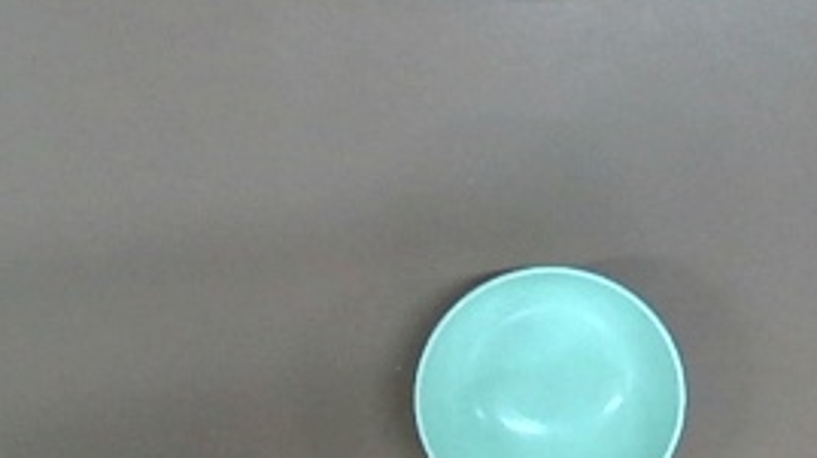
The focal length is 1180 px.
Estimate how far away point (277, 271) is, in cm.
62.5
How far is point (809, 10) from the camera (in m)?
0.61
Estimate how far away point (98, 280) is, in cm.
62.4
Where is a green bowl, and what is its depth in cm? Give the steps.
Pixel: (554, 374)
Edge pixels: (417, 398), (684, 398)
Span in pixels = 684 - 417 = 267 px
Actual span ≈ 14.0 cm
Depth = focal length × actual span / span in pixels = 1180 × 14.0 / 267 = 61.9 cm
